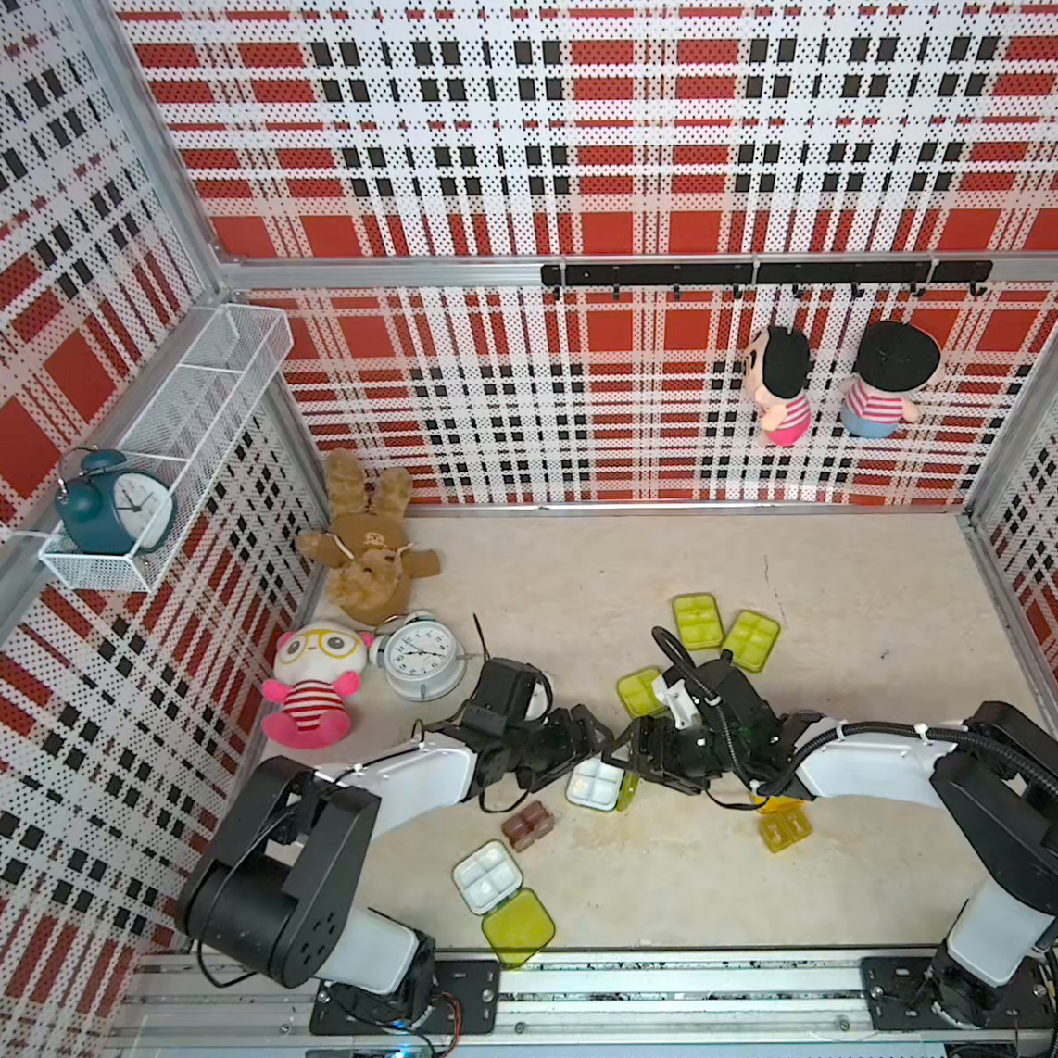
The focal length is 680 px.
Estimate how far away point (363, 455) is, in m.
1.185
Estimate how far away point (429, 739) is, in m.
0.643
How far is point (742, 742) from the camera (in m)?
0.719
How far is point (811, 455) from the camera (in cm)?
122.3
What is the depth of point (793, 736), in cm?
67.8
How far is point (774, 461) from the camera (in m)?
1.240
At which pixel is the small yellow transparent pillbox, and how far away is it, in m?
(779, 833), 0.847 m
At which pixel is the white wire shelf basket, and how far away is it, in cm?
(177, 441), 78.8 cm
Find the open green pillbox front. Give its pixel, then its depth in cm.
(517, 930), 80.4 cm
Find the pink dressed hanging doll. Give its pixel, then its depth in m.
(777, 371), 0.963 m
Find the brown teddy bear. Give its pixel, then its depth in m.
(368, 550), 1.051 m
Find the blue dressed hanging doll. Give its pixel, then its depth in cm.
(894, 359), 93.9 cm
